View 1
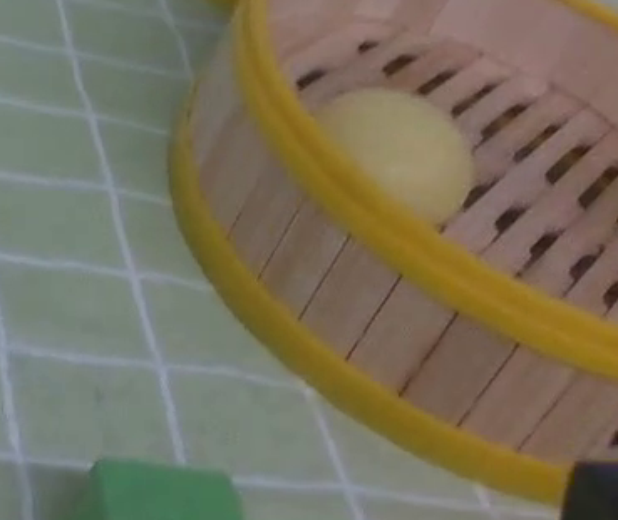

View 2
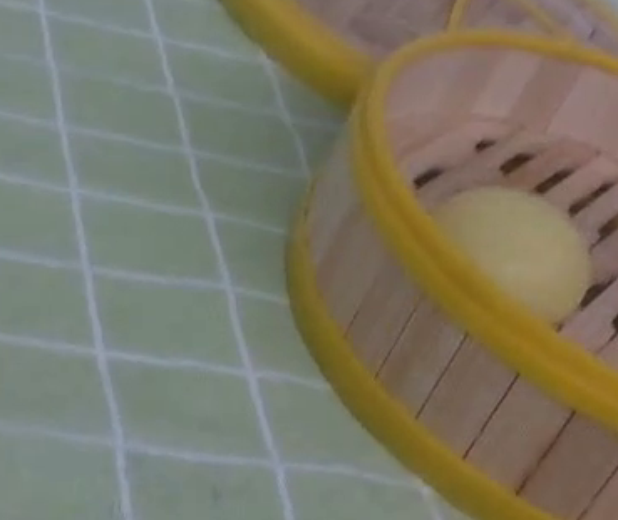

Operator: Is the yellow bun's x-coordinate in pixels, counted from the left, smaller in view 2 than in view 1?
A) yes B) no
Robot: B
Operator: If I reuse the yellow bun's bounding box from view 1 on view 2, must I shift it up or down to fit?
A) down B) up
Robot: A
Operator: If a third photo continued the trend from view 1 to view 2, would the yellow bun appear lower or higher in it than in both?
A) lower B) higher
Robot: A
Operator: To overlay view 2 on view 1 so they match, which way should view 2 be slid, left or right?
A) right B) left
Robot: B
